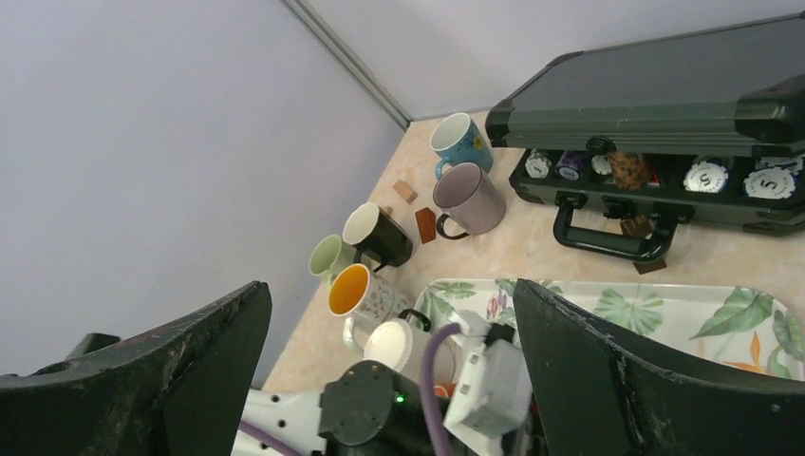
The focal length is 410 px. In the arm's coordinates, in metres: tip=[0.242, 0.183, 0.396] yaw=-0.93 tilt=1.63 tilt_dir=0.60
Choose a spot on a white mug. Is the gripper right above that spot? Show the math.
White mug: pixel (365, 299)
Going straight down, the gripper lands: below the picture
Offset right in the picture ≈ -0.260 m
Offset up in the picture ≈ 0.252 m
Picture right, in the arm's axes = (cos(yaw), sin(yaw)) = (cos(-0.93), sin(-0.93)) = (0.598, -0.802)
Picture up, in the arm's axes = (-sin(yaw), cos(yaw)) = (0.802, 0.598)
Move = offset right * picture right + offset up * picture up = -0.260 * (0.598, -0.802) + 0.252 * (0.802, 0.598) = (0.047, 0.359) m
Goal = tip + move = (0.242, 0.183) + (0.047, 0.359) = (0.289, 0.542) m
Length of the move = sqrt(0.047^2 + 0.359^2) = 0.362 m
Lined up (within 0.02 m)? 0.362 >= 0.02, so no
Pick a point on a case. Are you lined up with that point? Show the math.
Case: pixel (680, 97)
Going straight down, the gripper lands: below the picture
Offset right in the picture ≈ 0.175 m
Offset up in the picture ≈ 0.270 m
Picture right, in the arm's axes = (cos(yaw), sin(yaw)) = (cos(-0.93), sin(-0.93)) = (0.598, -0.802)
Picture up, in the arm's axes = (-sin(yaw), cos(yaw)) = (0.802, 0.598)
Move = offset right * picture right + offset up * picture up = 0.175 * (0.598, -0.802) + 0.270 * (0.802, 0.598) = (0.321, 0.021) m
Goal = tip + move = (0.242, 0.183) + (0.321, 0.021) = (0.563, 0.204) m
Length of the move = sqrt(0.321^2 + 0.021^2) = 0.322 m
Lined up (within 0.02 m)? 0.322 >= 0.02, so no
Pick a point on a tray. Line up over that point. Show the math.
Tray: pixel (725, 323)
Going straight down, the gripper lands: below the picture
Offset right in the picture ≈ 0.120 m
Offset up in the picture ≈ 0.124 m
Picture right, in the arm's axes = (cos(yaw), sin(yaw)) = (cos(-0.93), sin(-0.93)) = (0.598, -0.802)
Picture up, in the arm's axes = (-sin(yaw), cos(yaw)) = (0.802, 0.598)
Move = offset right * picture right + offset up * picture up = 0.120 * (0.598, -0.802) + 0.124 * (0.802, 0.598) = (0.171, -0.022) m
Goal = tip + move = (0.242, 0.183) + (0.171, -0.022) = (0.413, 0.161) m
Length of the move = sqrt(0.171^2 + (-0.022)^2) = 0.172 m
Already lined up (within 0.02 m)? 0.172 >= 0.02, so no
